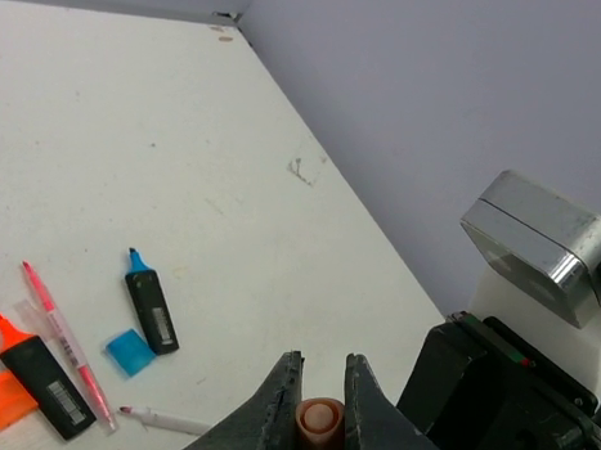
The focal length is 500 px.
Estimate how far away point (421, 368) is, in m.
0.188
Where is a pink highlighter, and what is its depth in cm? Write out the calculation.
Location: (62, 329)
Opposite edges: (27, 262), (114, 430)
Size in pixels = √((114 - 27)² + (430 - 262)²) = 189 px
True size ≈ 14.3 cm
Distance from the camera = focal length × true size / size in pixels = 500 × 14.3 / 189 = 37.8 cm
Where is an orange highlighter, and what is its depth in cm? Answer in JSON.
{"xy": [25, 352], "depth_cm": 33.5}
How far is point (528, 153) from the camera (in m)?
0.671
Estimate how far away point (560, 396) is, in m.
0.162
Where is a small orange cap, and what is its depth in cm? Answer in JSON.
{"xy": [5, 403], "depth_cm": 31.9}
